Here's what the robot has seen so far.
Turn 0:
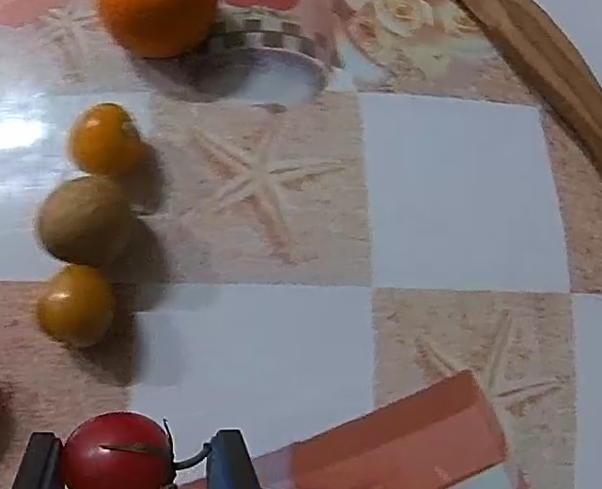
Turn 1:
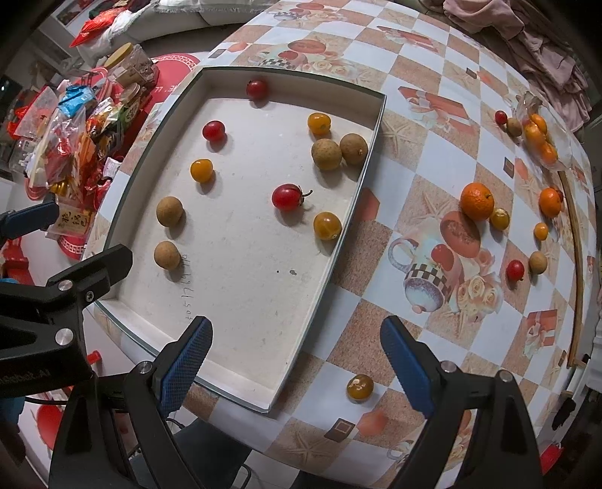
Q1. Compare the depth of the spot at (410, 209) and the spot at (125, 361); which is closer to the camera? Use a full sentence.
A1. Measured from the camera, the closer of the spot at (410, 209) and the spot at (125, 361) is the spot at (410, 209).

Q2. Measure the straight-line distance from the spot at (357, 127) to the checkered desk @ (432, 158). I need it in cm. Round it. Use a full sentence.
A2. Measured point to point, the spot at (357, 127) and the checkered desk @ (432, 158) are 8 cm apart.

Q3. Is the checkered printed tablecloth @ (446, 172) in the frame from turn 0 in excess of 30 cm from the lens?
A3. no

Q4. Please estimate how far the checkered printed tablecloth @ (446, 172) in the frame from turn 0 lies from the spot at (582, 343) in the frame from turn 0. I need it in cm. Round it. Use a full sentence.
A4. A straight line from the checkered printed tablecloth @ (446, 172) in the frame from turn 0 to the spot at (582, 343) in the frame from turn 0 would be 7 cm long.

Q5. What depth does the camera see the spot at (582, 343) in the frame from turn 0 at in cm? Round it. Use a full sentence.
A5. The distance between the lens and the spot at (582, 343) in the frame from turn 0 is 16 cm.

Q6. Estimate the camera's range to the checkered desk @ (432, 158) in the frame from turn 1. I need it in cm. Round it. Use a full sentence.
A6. The camera depth at the checkered desk @ (432, 158) in the frame from turn 1 is 19 cm.

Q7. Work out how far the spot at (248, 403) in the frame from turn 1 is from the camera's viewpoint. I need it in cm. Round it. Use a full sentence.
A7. The estimated depth of the spot at (248, 403) in the frame from turn 1 from the camera is 15 cm.

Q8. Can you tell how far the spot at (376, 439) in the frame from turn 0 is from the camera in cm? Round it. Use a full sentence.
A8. The range from the camera to the spot at (376, 439) in the frame from turn 0 is 15 cm.

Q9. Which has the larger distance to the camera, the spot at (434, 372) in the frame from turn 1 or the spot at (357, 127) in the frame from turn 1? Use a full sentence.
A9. As for the spot at (434, 372) in the frame from turn 1 and the spot at (357, 127) in the frame from turn 1, the farther away is the spot at (357, 127) in the frame from turn 1.

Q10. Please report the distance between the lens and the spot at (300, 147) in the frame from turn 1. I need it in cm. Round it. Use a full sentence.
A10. The camera's distance to the spot at (300, 147) in the frame from turn 1 comes out to 20 cm.

